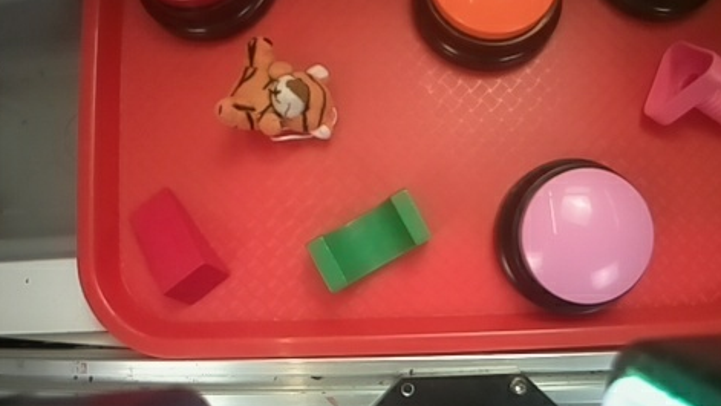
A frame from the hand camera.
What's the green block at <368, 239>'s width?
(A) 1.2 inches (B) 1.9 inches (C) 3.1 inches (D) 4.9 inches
A
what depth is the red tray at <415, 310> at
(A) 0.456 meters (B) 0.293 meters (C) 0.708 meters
B
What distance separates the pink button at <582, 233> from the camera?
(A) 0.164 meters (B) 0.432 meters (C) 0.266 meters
C
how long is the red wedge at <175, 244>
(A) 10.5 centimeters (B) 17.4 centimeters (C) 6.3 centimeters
C
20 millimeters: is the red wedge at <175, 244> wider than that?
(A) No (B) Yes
B
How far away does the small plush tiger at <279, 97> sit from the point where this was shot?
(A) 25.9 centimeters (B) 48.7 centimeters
A
